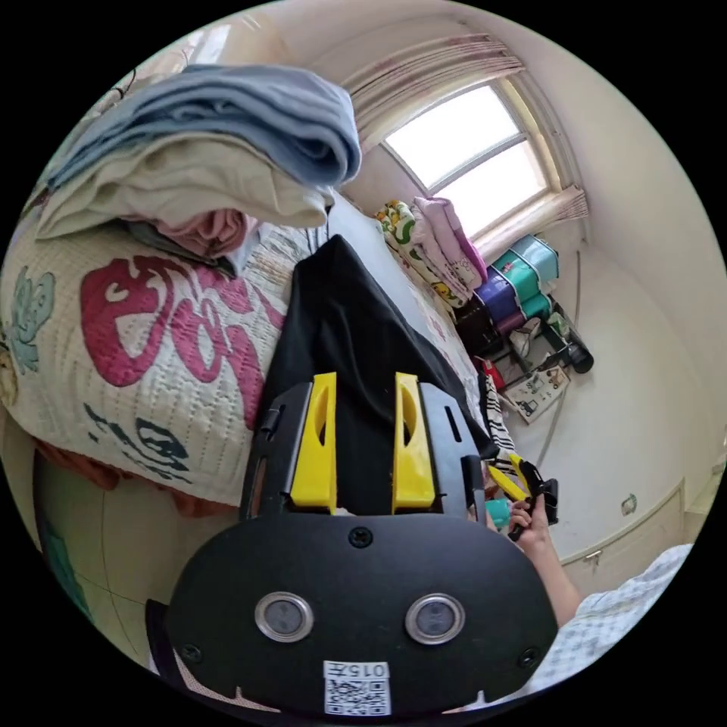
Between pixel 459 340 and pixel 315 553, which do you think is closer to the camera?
pixel 315 553

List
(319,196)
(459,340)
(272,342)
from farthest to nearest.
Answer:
(459,340), (272,342), (319,196)

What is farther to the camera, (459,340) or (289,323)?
(459,340)

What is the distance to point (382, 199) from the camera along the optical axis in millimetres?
1541

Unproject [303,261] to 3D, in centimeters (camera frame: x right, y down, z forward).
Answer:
(-10.0, -17.4, 30.7)

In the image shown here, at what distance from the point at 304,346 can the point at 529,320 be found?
2586 millimetres

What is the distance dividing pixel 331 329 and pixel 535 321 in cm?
253.6

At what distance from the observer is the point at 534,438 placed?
1.759m

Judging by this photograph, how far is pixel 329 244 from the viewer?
312 millimetres

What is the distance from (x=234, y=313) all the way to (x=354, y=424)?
0.559 ft

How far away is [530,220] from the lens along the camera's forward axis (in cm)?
153.5

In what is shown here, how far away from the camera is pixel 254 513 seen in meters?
0.055

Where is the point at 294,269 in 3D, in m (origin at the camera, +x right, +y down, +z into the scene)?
(-0.107, -0.153, 0.294)

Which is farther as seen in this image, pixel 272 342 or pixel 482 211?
pixel 482 211

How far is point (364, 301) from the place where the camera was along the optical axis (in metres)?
0.275

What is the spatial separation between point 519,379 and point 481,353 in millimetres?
598

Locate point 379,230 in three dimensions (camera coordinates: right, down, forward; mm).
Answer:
(95, -949, 1266)

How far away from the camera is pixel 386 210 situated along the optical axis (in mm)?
1436

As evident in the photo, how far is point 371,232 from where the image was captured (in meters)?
0.998

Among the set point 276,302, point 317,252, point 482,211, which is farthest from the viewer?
point 482,211

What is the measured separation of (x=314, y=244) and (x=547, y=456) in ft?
8.483

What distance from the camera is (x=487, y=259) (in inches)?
73.13

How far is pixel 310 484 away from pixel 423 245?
1.525m
